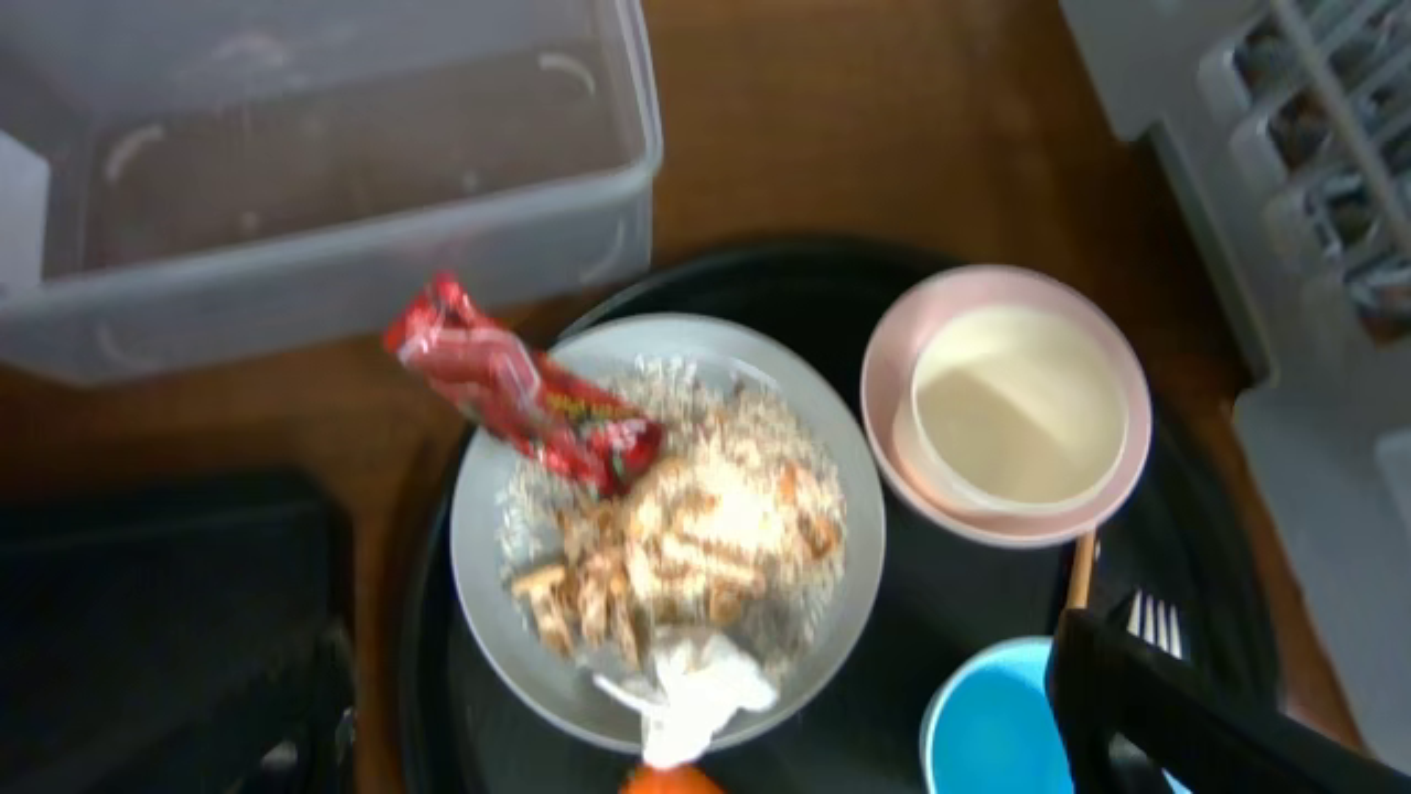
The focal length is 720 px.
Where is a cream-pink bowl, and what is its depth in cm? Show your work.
Position in the image: (887, 420)
Edges: (863, 406), (1149, 406)
Size in the image = 1149 − 863 = 286 px
Actual size ≈ 11.9 cm
Depth = focal length × actual size ÷ size in the image = 720 × 11.9 ÷ 286 = 30.0 cm
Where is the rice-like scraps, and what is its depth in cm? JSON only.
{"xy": [728, 519], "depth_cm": 30.9}
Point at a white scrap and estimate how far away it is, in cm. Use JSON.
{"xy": [686, 682], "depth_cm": 29.7}
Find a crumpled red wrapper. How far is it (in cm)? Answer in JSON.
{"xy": [519, 398], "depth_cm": 23.4}
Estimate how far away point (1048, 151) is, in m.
0.40
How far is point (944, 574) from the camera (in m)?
0.32
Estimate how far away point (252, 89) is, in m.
0.40
